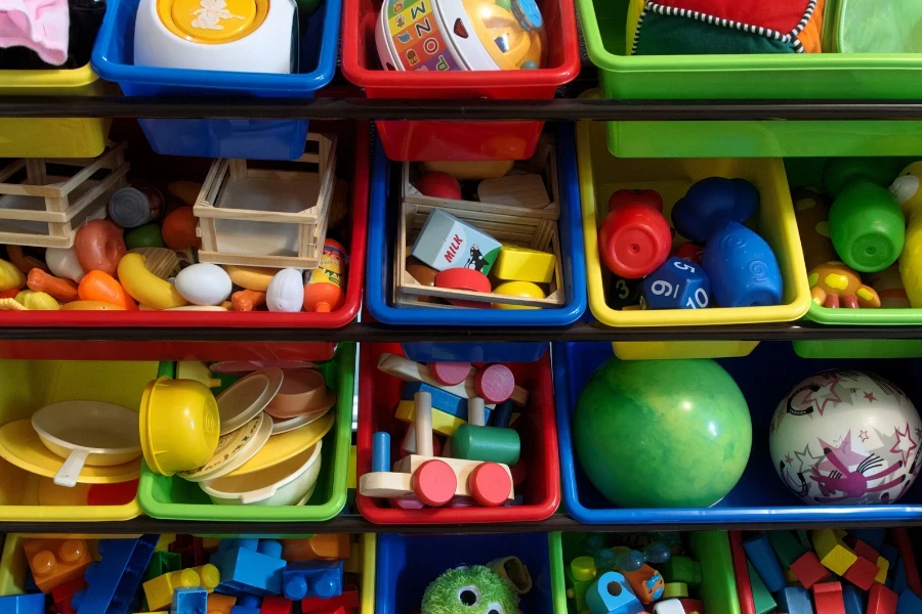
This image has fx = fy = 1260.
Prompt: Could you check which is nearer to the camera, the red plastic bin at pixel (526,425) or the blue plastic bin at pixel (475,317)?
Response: the blue plastic bin

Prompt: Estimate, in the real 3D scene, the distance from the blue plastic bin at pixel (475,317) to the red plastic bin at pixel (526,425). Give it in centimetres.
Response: roughly 24.2 centimeters

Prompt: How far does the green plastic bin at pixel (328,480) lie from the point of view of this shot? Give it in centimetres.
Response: roughly 126.6 centimeters

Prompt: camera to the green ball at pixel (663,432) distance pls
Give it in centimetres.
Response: roughly 118.8 centimeters

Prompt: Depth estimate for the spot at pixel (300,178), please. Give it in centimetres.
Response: roughly 120.4 centimeters

